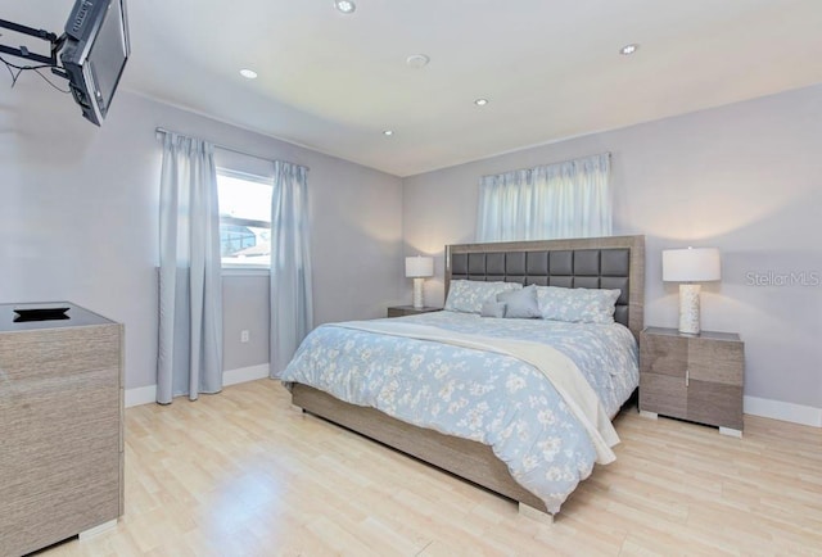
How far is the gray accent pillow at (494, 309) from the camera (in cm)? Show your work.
Opposite edges: (481, 309), (506, 309)
Physical span ≈ 24.2 cm
Apparent span = 506 − 481 = 25 px
Focal length ≈ 370 px
Depth = focal length × physical span / apparent span = 370 × 24.2 / 25 = 358.2 cm
